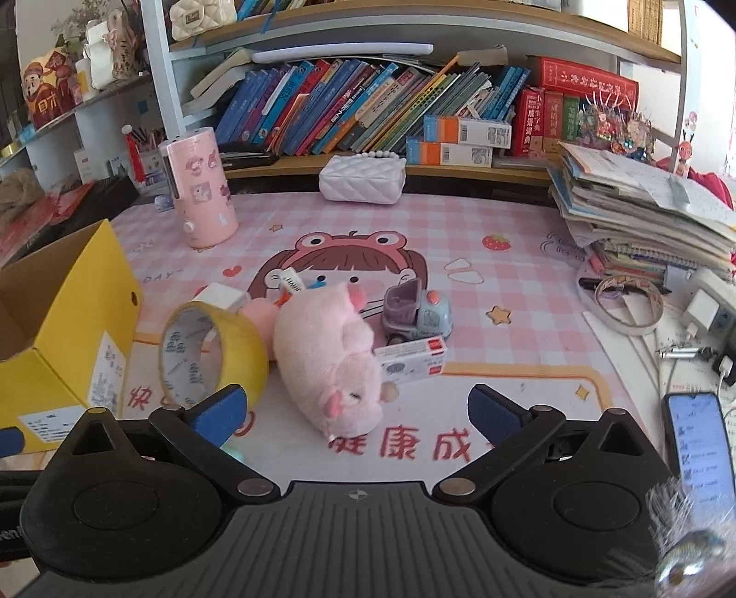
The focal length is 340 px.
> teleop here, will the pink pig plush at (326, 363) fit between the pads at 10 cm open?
Yes
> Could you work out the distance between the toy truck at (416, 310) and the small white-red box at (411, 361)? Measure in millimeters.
44 mm
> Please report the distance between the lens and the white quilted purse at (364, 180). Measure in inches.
18.1 in
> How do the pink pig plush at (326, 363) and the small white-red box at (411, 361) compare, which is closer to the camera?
The pink pig plush
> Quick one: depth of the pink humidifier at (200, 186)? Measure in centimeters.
39.2 cm
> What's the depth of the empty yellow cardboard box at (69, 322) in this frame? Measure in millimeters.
200 mm
